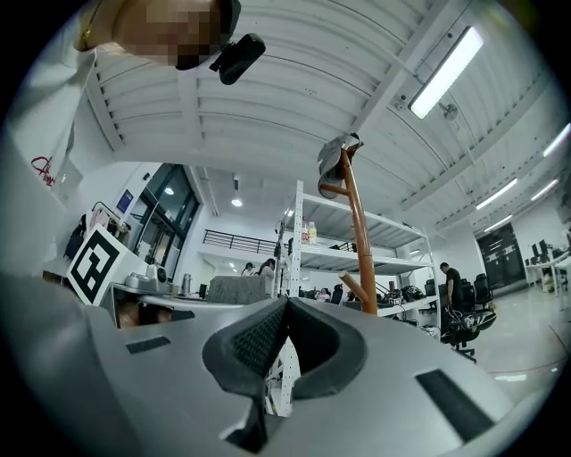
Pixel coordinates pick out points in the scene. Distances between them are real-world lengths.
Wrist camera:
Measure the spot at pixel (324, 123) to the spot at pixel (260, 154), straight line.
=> 97.3 cm
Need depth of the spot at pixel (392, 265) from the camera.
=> 111.2 cm
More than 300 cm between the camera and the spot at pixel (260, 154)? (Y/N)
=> N
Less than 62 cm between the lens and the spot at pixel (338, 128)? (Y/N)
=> N
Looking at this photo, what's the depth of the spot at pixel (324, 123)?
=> 132.6 cm
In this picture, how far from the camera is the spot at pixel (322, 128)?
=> 138.4 cm
